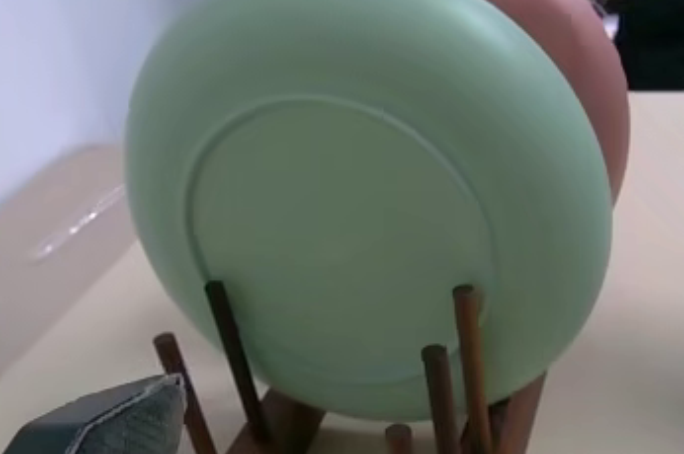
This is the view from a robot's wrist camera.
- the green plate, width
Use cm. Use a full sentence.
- The breadth of the green plate is about 17 cm.
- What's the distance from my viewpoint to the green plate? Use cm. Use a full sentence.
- The picture puts the green plate at a depth of 24 cm.
